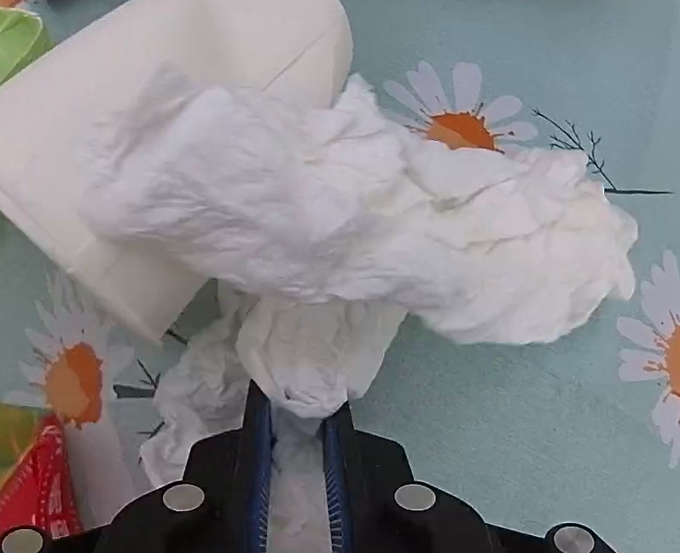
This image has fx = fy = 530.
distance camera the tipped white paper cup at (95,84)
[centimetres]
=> about 8.8cm
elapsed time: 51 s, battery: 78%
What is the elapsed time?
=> The elapsed time is 51 seconds.
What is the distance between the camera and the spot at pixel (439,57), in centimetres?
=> about 16.9cm
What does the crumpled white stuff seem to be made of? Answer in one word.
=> Paper
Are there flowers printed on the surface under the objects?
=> Yes, there are.
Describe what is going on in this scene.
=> A dark gripper with two jaws reaches in from the bottom of the view toward some crumpled white material. Behind it is a pale, cup-like object lying on its side, and everything rests on a light blue-green surface with a daisy pattern. Parts of some colourful items show at the left edge.
